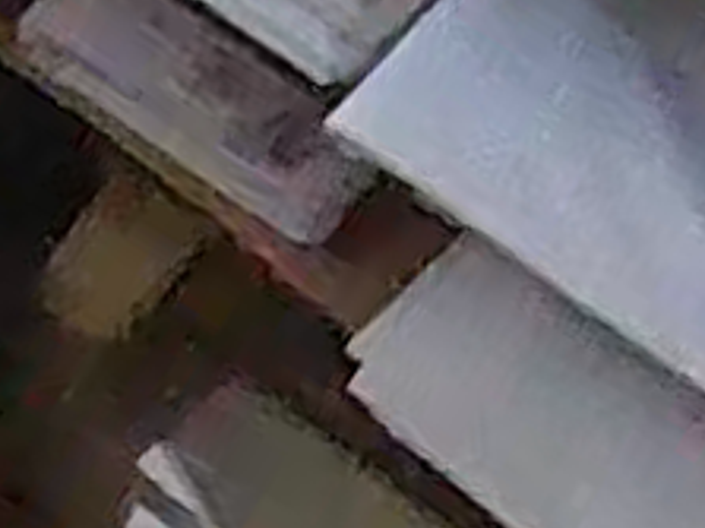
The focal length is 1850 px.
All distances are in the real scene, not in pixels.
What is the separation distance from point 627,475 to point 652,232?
0.860 ft

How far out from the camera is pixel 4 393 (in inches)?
51.78

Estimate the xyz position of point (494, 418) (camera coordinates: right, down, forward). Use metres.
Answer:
(0.074, 0.081, 0.966)

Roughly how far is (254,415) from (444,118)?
66.3 centimetres

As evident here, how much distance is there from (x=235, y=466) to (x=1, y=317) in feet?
0.641

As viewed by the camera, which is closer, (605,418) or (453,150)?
(453,150)

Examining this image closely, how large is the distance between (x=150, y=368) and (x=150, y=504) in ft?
0.318

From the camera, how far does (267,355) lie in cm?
136.6

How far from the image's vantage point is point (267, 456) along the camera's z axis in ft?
4.464

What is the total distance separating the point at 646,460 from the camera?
0.930m

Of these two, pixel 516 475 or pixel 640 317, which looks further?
pixel 516 475

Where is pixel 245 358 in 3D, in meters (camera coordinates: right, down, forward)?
(-0.078, 0.069, 1.366)

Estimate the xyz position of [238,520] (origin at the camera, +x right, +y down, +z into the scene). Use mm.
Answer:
(-81, 184, 1345)

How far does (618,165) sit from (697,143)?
3.2 centimetres

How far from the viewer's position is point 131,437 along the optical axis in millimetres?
1337

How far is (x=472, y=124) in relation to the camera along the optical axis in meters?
0.728

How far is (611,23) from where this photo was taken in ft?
2.363

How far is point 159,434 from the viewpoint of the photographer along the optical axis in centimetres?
133.9

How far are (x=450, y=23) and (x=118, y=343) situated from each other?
2.141ft

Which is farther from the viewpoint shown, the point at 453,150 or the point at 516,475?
the point at 516,475

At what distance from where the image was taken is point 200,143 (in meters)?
1.113
